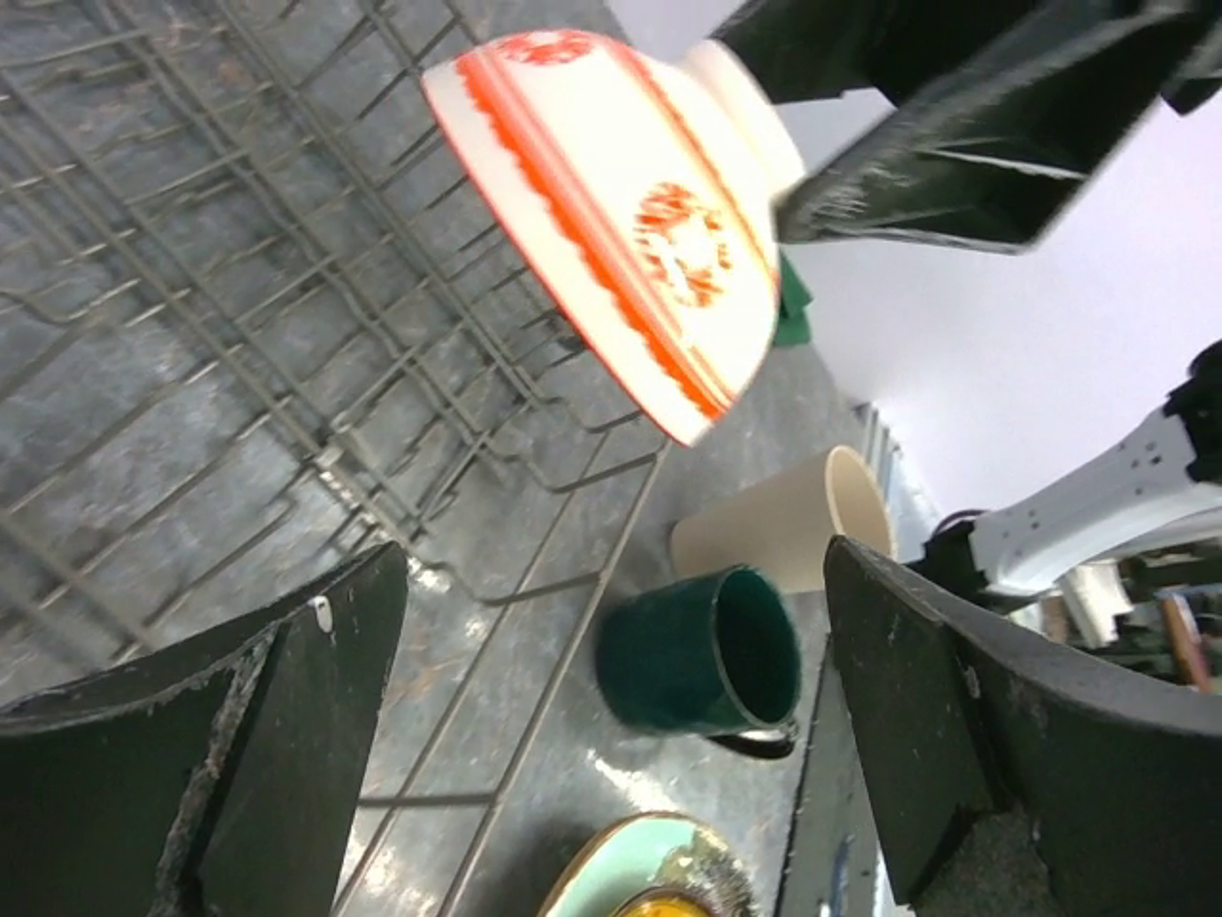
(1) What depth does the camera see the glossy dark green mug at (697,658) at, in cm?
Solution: 38.0 centimeters
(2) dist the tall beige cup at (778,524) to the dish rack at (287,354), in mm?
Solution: 286 millimeters
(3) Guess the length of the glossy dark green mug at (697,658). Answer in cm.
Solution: 11.9 centimeters
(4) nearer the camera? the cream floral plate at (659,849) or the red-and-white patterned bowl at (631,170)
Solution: the red-and-white patterned bowl
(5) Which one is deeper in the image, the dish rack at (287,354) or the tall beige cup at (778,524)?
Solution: the tall beige cup
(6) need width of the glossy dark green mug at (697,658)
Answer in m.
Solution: 0.083 meters
